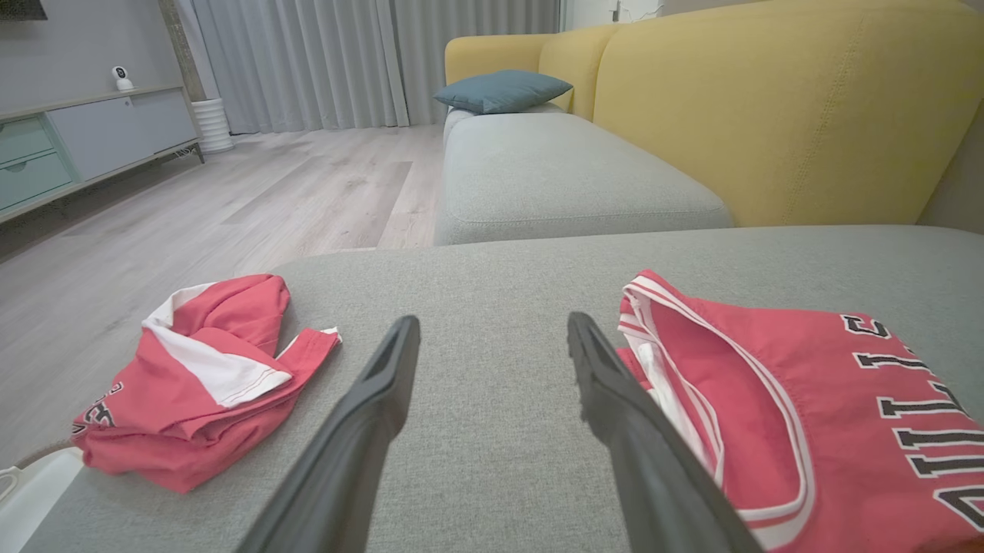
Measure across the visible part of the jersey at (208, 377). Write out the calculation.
True size: about 19.3 cm
Opposite edges: (140, 473), (280, 277)
Size in pixels = sqrt((280 - 140)^2 + (473 - 277)^2) = 241 px
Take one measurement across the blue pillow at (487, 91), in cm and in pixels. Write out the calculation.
True size: about 65.3 cm
Opposite edges: (434, 95), (571, 87)
Size in pixels = sqrt((571 - 434)^2 + (95 - 87)^2) = 137 px
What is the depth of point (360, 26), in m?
3.113
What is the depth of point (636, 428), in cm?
7.0
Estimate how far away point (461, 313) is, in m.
0.352
